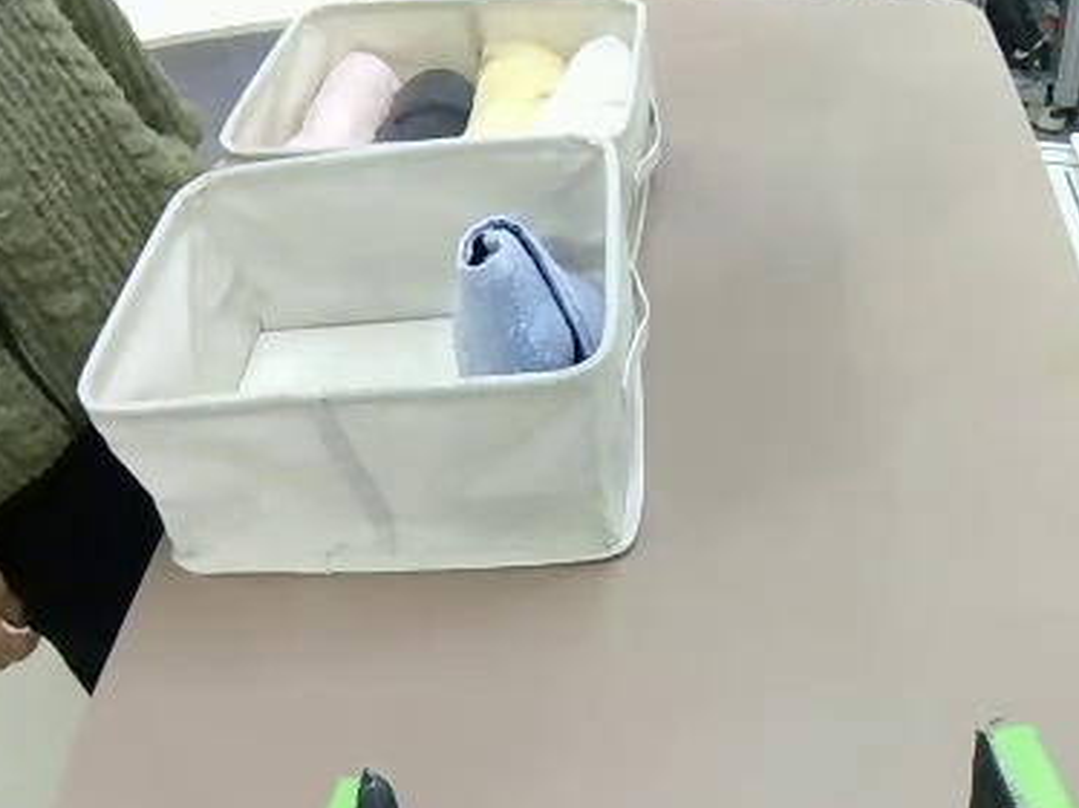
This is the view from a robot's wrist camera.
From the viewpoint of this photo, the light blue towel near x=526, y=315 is 48.7 centimetres away.
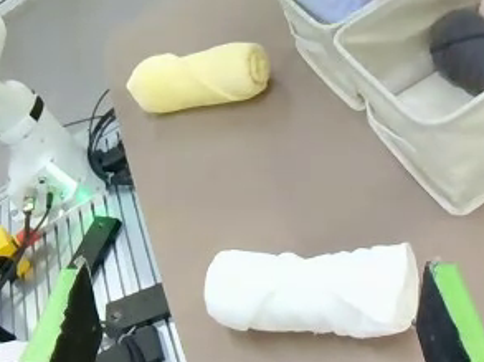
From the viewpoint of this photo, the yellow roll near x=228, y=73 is 87.0 centimetres away.
